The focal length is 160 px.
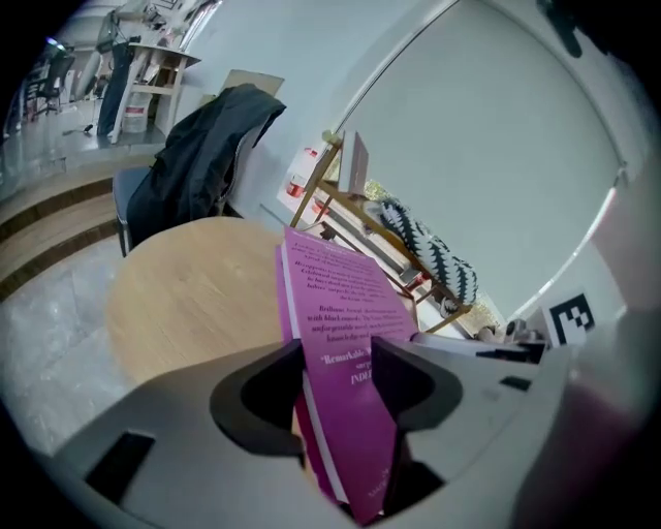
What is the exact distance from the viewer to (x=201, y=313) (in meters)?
0.22

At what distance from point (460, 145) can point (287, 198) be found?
0.99m

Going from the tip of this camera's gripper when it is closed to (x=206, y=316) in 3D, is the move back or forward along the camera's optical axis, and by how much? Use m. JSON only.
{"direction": "forward", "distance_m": 0.116}

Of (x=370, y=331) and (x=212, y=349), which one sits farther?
(x=212, y=349)

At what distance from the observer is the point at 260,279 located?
35.1 cm

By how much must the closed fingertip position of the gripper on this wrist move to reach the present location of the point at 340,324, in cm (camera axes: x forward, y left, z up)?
(0.1, 0.3, 0.8)

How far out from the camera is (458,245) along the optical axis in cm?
75.6

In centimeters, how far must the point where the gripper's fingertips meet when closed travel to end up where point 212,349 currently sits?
24.1

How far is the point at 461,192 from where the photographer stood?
65.0cm

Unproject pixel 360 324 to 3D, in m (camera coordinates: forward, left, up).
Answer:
(0.118, -0.022, -0.049)

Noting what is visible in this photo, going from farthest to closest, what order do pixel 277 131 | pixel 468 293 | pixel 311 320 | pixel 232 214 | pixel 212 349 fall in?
pixel 232 214 → pixel 277 131 → pixel 468 293 → pixel 212 349 → pixel 311 320

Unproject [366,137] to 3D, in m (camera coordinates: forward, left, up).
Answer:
(0.718, -0.179, 0.698)

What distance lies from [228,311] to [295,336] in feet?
0.79

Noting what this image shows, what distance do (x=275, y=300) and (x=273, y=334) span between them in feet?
0.27

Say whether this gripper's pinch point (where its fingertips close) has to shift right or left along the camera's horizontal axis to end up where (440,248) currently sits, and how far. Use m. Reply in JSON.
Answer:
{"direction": "right", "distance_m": 0.281}

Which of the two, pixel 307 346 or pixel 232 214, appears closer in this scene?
pixel 307 346

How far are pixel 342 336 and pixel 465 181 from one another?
984mm

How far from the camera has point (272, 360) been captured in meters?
0.06

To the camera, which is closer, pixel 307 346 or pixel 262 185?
pixel 307 346

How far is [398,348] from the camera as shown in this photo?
0.243ft

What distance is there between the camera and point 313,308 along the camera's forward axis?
0.361 ft

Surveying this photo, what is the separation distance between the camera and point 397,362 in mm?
67

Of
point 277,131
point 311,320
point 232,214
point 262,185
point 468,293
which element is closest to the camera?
point 311,320

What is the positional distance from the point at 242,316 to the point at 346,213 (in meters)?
0.94

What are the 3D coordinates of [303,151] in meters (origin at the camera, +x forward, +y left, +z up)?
(0.716, 0.162, 0.598)

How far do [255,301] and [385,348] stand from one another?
0.990 feet

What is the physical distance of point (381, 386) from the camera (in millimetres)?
79
